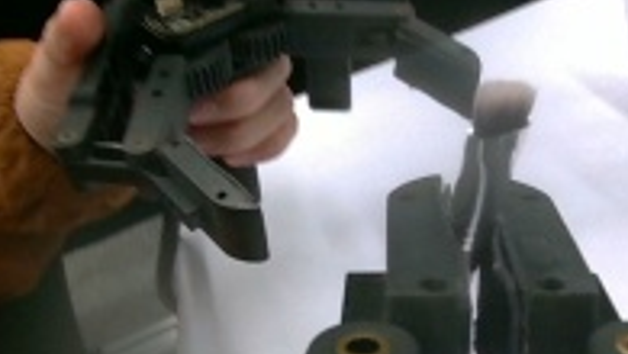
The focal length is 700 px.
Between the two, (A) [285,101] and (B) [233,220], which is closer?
(B) [233,220]

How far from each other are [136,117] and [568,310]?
0.172 m

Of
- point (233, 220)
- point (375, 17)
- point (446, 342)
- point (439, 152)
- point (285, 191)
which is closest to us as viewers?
point (446, 342)

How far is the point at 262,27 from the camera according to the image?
26.1cm

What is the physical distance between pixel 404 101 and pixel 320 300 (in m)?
0.184

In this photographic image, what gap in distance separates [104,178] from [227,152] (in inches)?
2.95

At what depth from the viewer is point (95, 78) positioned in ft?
0.766

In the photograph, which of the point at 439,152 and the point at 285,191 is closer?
the point at 439,152

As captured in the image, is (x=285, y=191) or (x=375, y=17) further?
(x=285, y=191)

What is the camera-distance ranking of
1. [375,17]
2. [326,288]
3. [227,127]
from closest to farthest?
[375,17], [227,127], [326,288]

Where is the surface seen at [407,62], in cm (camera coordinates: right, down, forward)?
(3.5, -4.2, 25.4)

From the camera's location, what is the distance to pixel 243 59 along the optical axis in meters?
0.265

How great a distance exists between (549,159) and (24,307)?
0.343 metres

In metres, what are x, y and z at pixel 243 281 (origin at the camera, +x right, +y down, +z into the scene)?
(-0.038, 0.058, 0.392)

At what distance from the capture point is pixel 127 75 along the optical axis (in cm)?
24.9

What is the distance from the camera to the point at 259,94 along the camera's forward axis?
0.901ft

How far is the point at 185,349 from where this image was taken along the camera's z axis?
14.36 inches

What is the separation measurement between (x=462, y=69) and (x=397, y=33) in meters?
0.030

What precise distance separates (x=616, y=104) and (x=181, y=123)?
0.890 ft

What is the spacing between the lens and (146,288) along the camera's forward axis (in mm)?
1566

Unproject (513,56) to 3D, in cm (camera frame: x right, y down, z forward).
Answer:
(14.0, -8.5, 47.9)

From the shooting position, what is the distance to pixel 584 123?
38.4 cm

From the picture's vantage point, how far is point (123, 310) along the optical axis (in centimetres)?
153.3
